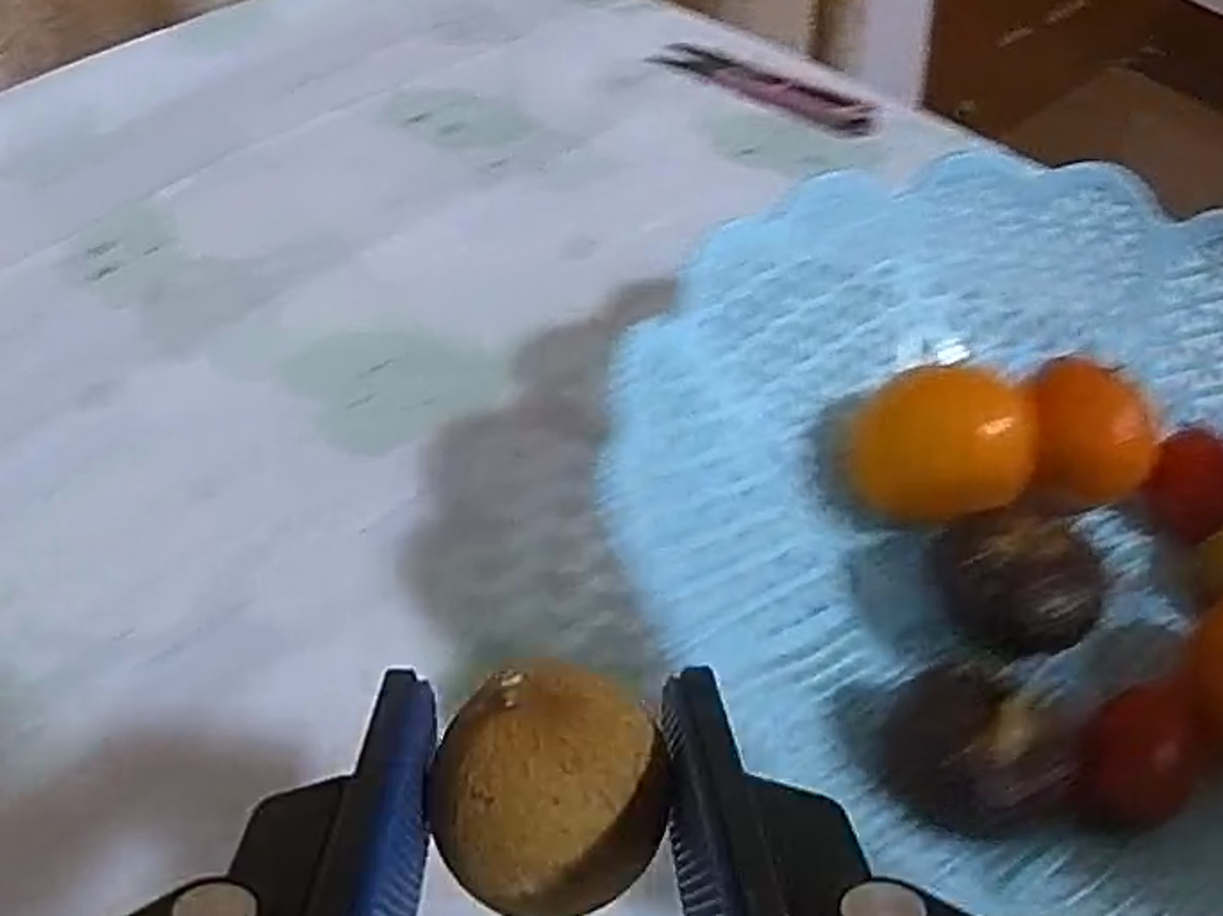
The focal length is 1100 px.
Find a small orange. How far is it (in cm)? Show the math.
Position in the image: (940, 447)
Edge pixels: (940, 365), (940, 520)
Apparent size = 520 - 365 = 155 px
True size ≈ 3.5 cm
Distance = focal length * true size / apparent size = 1100 * 3.5 / 155 = 24.8 cm
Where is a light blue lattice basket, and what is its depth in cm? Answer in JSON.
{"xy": [1009, 263], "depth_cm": 27.7}
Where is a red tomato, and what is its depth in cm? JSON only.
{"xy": [1148, 738], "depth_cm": 18.2}
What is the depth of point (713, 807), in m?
0.09
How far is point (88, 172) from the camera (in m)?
0.40
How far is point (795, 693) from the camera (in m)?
0.21
